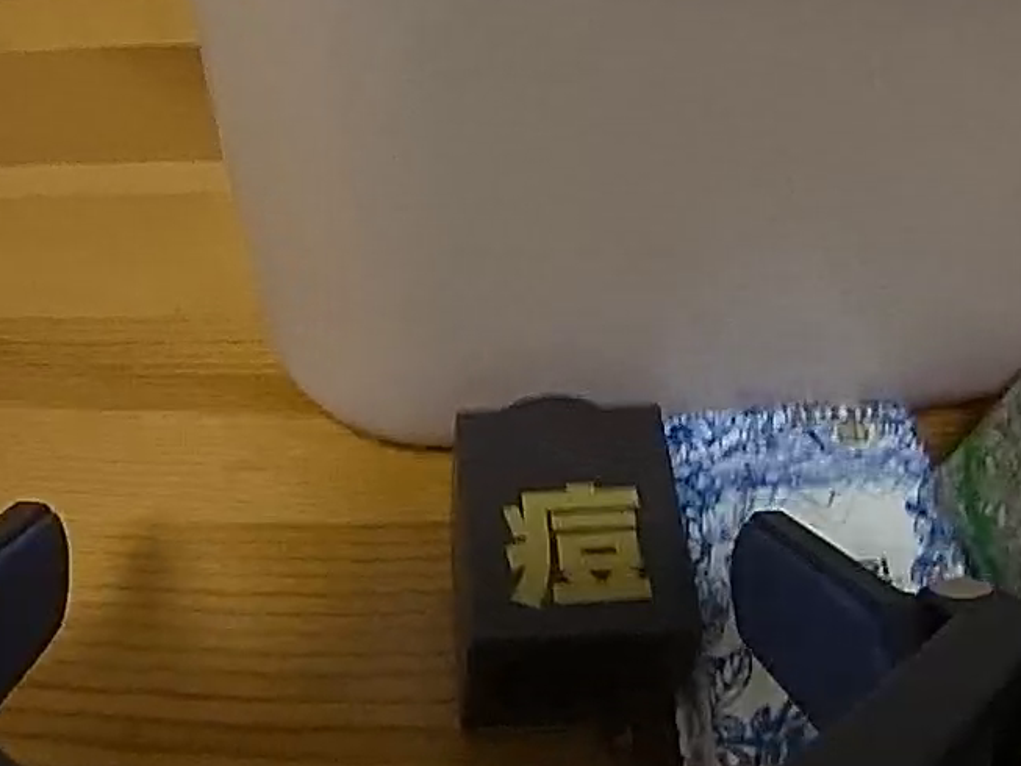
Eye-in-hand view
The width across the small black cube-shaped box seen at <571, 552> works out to three centimetres.
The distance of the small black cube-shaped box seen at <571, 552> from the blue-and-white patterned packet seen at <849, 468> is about five centimetres.
